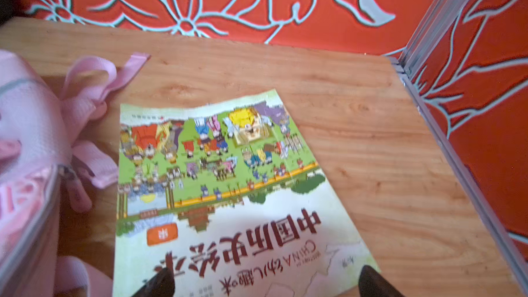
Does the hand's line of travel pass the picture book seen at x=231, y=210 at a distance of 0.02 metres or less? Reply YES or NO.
NO
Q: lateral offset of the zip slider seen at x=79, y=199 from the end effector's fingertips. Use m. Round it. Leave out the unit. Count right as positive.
-0.16
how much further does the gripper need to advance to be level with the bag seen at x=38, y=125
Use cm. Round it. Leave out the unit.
10
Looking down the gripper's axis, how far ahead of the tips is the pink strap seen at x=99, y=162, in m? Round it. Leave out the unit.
0.11
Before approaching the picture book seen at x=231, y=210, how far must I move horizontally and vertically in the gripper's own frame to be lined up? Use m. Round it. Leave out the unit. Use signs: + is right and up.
(-0.03, -0.03)
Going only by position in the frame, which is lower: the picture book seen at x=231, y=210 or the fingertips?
the fingertips
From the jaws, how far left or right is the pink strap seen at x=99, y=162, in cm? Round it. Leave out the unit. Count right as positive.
-16
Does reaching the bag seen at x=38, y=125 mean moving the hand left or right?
left
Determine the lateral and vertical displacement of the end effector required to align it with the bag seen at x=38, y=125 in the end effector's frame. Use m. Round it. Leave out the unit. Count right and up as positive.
(-0.19, 0.04)
